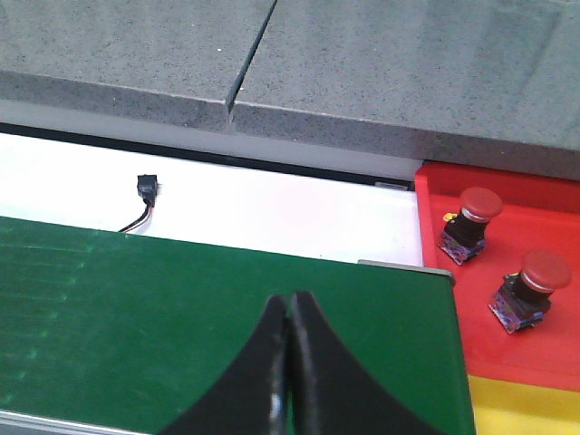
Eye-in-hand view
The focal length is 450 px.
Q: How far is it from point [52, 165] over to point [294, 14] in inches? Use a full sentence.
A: Measured point to point, point [52, 165] and point [294, 14] are 14.9 in apart.
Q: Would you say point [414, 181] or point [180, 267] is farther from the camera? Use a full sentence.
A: In terms of distance to the camera, between point [414, 181] and point [180, 267] the larger belongs to point [414, 181].
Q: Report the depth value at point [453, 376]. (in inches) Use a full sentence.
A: Looking through the camera, point [453, 376] is about 11.9 in away.
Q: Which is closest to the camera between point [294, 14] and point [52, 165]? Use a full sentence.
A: Of point [52, 165] and point [294, 14], the one nearer the lens is point [52, 165].
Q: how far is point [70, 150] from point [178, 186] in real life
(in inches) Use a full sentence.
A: The 3D distance between point [178, 186] and point [70, 150] comes to 5.9 in.
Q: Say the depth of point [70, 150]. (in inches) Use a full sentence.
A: Point [70, 150] lies at roughly 21.5 in from the camera.
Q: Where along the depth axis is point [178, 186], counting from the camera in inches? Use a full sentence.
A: From the lens, point [178, 186] is about 20.2 in away.
